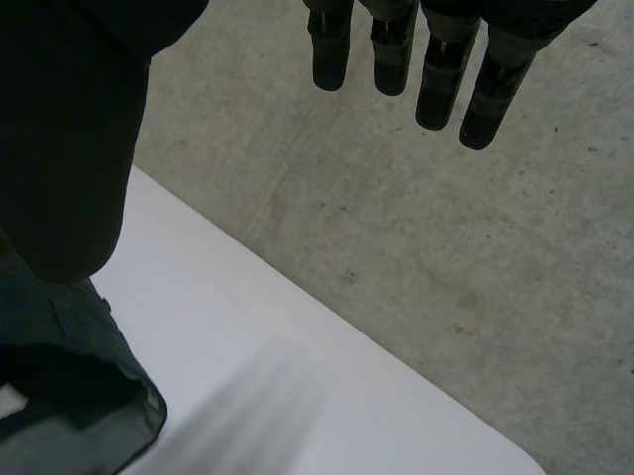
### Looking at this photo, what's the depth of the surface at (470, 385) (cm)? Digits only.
66.1

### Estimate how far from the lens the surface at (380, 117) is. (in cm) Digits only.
64.7

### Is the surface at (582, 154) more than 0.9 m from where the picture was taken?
no

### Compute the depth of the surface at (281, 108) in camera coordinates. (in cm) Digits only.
69.7

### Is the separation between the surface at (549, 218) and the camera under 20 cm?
no

